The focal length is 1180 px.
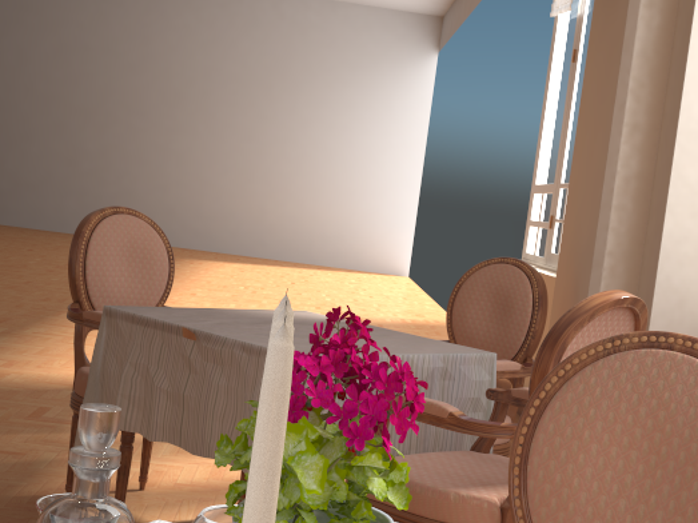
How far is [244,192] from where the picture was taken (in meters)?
18.0

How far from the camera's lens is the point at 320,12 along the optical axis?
705 inches

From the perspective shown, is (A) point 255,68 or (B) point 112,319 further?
(A) point 255,68

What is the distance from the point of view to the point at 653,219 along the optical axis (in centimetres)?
363

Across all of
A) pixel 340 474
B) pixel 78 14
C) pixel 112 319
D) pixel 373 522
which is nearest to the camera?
pixel 340 474

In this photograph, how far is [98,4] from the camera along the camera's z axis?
1783cm

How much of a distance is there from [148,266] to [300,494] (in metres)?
3.35

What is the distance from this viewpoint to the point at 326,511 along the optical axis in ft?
2.41

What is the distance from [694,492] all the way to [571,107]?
559 centimetres

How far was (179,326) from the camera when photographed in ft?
10.1

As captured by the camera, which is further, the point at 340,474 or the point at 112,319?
the point at 112,319

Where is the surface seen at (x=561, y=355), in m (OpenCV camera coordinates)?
(0.46, 0.21, 2.55)

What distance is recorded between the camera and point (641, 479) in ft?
5.04

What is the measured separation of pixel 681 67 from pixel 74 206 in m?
15.3

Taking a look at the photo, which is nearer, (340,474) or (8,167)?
(340,474)

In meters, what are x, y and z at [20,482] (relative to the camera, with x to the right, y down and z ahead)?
(-1.06, 0.72, 3.95)

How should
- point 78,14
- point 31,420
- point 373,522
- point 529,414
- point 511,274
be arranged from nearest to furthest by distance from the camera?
point 373,522, point 529,414, point 511,274, point 31,420, point 78,14

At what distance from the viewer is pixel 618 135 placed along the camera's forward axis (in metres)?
3.69

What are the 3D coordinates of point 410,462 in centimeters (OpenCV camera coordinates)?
(15, 49, 291)

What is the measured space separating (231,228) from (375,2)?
4.02 m

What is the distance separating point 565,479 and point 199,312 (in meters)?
1.97

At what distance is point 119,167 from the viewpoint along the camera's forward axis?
1796 cm

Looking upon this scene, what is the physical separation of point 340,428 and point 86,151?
17770mm
